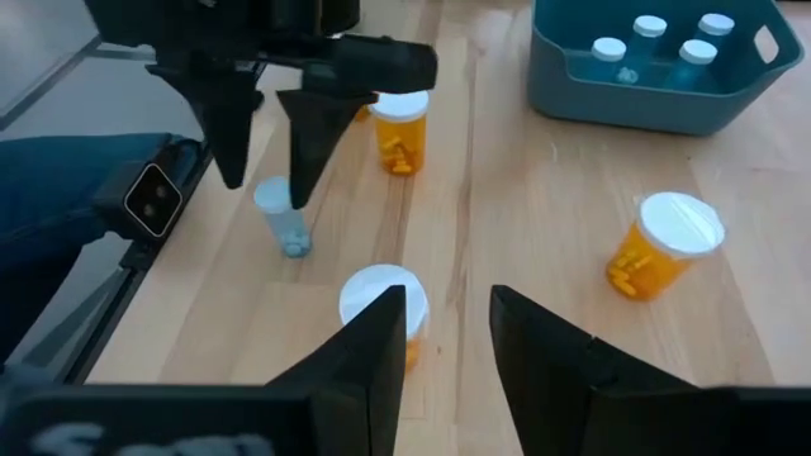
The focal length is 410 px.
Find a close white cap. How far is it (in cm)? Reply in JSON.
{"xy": [679, 222], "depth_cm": 23.3}
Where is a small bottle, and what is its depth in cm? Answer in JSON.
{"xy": [271, 195], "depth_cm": 26.0}
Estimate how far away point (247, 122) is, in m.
0.260
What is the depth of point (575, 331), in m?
0.076
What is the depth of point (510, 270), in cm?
29.3
